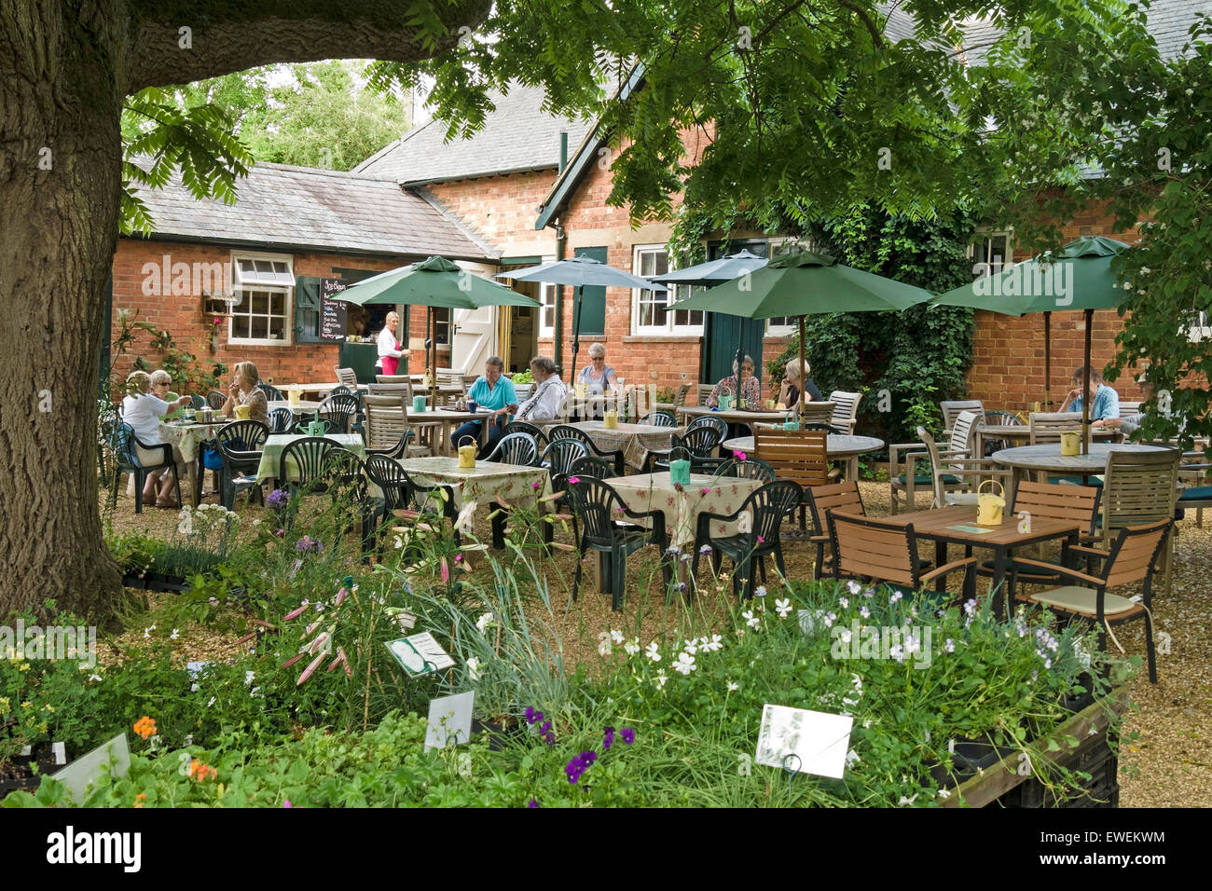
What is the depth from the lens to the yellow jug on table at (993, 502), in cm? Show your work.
Edge pixels: (991, 479), (990, 525)
Physical span parallel to the image plane ≈ 26.3 cm
Span in the image = sqrt((991 - 990)^2 + (525 - 479)^2) = 46 px
Focal length ≈ 1070 px
Distance from the camera = focal length * physical span / span in the image = 1070 * 26.3 / 46 = 611.8 cm
